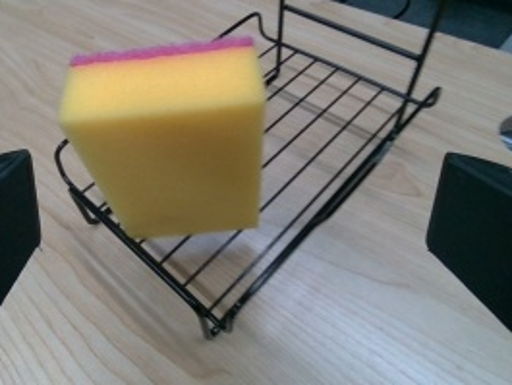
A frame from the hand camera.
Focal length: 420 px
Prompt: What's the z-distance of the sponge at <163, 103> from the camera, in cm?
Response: 13.7

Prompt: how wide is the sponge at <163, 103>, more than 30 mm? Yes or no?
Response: Yes.

